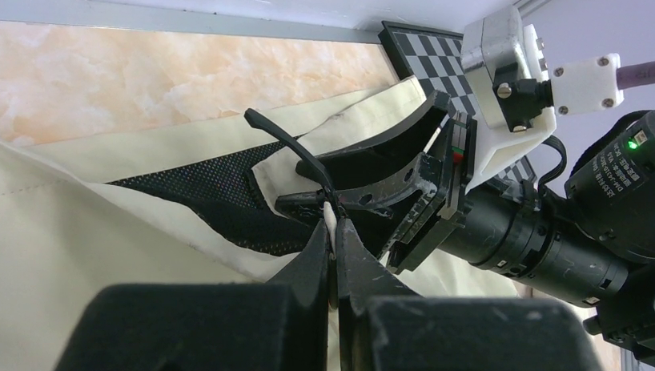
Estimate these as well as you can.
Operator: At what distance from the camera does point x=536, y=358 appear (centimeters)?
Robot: 3.0
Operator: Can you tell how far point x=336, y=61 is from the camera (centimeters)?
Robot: 37.3
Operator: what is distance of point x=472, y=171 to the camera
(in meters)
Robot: 0.169
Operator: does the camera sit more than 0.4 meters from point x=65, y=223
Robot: No
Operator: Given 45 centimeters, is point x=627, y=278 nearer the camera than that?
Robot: Yes
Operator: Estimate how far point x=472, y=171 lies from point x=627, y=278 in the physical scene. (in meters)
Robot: 0.119
